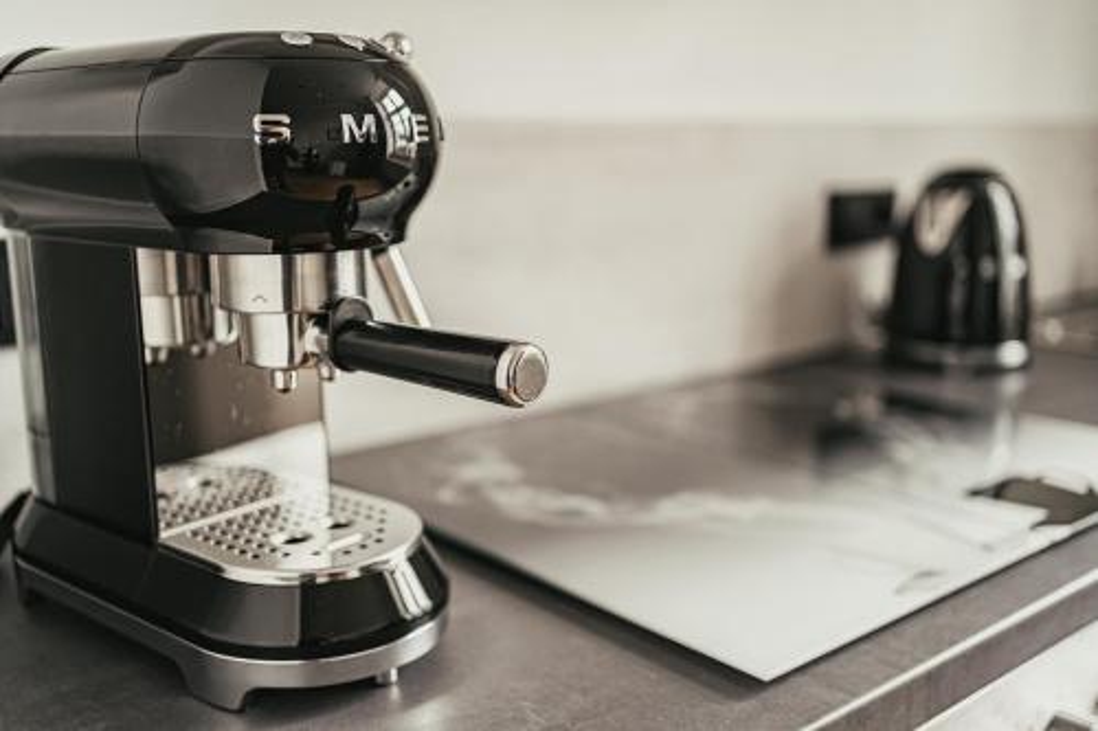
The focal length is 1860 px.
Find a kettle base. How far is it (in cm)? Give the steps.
Position in the image: (960, 354)
Opposite edges: (886, 352), (1031, 356)
Size in the image = √((1031 - 886)² + (356 - 352)²) = 145 px
Physical size ≈ 14.6 cm
Depth = focal length · physical size / size in the image = 1860 · 14.6 / 145 = 187.3 cm
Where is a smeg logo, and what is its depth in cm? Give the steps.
Position in the image: (348, 128)
Opposite edges: (253, 130), (429, 128)
Size in the image = √((429 - 253)² + (130 - 128)²) = 176 px
Physical size ≈ 9.4 cm
Depth = focal length · physical size / size in the image = 1860 · 9.4 / 176 = 99.3 cm
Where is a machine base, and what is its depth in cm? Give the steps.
Position in the image: (231, 668)
Opposite edges: (20, 593), (394, 677)
Size in the image = √((394 - 20)² + (677 - 593)²) = 383 px
Physical size ≈ 22.2 cm
Depth = focal length · physical size / size in the image = 1860 · 22.2 / 383 = 107.8 cm
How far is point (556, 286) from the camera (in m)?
1.69
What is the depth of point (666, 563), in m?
1.27
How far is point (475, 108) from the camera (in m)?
1.57
